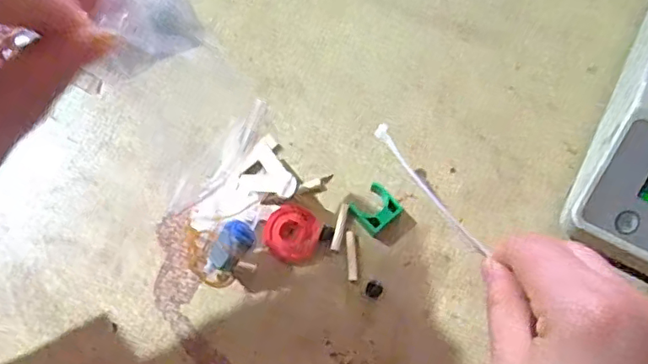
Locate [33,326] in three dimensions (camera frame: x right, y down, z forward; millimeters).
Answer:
(-166, 82, 322)

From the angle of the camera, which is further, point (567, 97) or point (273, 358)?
point (567, 97)

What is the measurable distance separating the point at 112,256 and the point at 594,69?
337 mm

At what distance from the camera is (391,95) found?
1.241 feet

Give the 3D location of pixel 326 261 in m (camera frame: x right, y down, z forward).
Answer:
(0.002, 0.047, 0.335)

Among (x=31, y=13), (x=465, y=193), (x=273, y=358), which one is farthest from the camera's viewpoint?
(x=465, y=193)

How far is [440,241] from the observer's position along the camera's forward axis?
13.58 inches

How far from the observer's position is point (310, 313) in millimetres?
327

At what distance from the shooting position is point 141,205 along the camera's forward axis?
0.346 m

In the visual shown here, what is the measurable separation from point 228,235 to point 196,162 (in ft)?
0.207

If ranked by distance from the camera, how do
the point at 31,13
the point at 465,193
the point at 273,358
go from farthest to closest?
the point at 465,193 > the point at 273,358 > the point at 31,13

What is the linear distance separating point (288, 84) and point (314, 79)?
1.8 centimetres

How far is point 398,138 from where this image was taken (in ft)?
1.207

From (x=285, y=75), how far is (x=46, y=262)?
0.187m

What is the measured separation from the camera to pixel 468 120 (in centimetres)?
37.3

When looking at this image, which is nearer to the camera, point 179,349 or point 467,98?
point 179,349

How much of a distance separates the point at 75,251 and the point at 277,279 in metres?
0.121

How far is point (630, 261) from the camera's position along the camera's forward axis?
32.0 centimetres

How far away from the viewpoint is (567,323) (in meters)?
0.230

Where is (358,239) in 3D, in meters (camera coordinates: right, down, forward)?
(0.021, 0.035, 0.341)

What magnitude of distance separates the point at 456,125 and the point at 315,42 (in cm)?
11.2

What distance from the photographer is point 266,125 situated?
363 mm

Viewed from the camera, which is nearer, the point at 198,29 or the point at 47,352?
the point at 47,352
